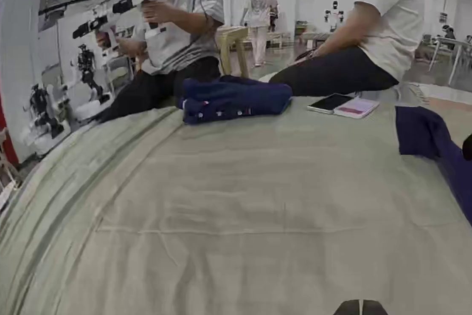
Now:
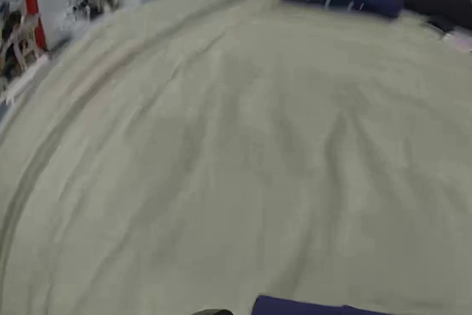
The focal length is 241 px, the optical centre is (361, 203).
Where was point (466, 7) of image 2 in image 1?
[365, 66]
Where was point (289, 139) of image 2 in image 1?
[154, 283]
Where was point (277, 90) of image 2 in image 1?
[153, 237]
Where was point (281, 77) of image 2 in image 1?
[158, 221]
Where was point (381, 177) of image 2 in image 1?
[216, 307]
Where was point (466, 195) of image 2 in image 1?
[303, 304]
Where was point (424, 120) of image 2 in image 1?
[271, 230]
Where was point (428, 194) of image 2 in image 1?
[257, 314]
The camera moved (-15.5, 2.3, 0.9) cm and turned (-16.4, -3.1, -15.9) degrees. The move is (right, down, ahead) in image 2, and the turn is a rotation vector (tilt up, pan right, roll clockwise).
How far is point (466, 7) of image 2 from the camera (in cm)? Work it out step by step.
In image 1: (365, 66)
Lens distortion: too large to triangulate
Depth ≈ 57.8 cm
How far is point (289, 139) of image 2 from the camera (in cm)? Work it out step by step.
In image 1: (154, 283)
Lens distortion: too large to triangulate
Depth ≈ 19.7 cm
